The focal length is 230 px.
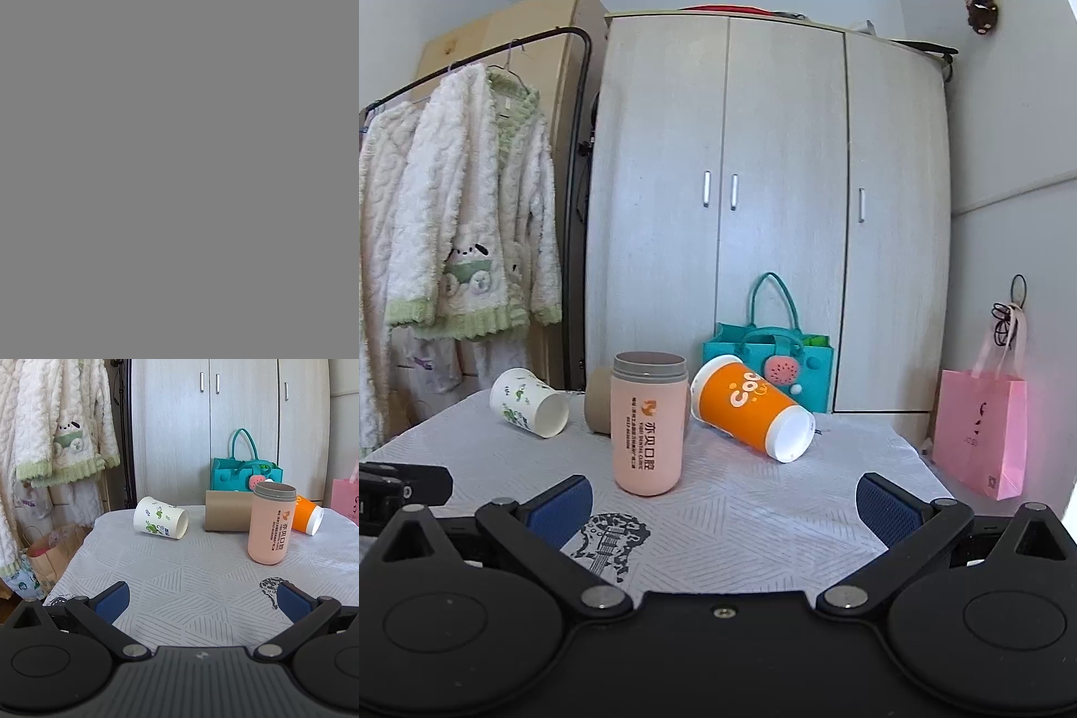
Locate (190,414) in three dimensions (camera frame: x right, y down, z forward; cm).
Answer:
(4.1, -54.5, 90.9)

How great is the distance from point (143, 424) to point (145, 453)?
133 millimetres

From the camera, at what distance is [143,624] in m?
0.230

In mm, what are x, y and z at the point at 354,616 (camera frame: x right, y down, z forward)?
(73, 34, 72)

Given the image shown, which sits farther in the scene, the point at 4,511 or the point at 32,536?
the point at 32,536

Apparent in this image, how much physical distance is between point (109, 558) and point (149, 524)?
0.091 m

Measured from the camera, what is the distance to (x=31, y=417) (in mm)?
471

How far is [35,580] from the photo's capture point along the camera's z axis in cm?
93.6

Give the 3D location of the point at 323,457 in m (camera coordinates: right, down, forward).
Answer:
(0.792, -0.450, 1.040)

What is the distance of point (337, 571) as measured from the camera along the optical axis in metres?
0.287

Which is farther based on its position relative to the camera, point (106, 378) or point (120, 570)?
point (106, 378)

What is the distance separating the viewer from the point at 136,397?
85.4 centimetres

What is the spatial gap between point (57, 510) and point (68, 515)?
0.242 feet

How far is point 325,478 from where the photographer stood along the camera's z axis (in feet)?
3.603

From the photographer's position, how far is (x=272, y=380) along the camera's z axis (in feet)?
2.774

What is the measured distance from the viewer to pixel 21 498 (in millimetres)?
1044

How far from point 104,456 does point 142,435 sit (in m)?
0.193

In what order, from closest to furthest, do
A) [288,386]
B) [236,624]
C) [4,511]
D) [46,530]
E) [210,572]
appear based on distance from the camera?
[236,624]
[210,572]
[4,511]
[288,386]
[46,530]

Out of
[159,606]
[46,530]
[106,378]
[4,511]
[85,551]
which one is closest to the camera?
[159,606]

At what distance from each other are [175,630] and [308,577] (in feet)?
0.649

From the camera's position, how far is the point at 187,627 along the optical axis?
22.4cm

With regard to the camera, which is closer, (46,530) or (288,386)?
(288,386)

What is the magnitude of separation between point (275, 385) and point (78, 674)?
1217mm
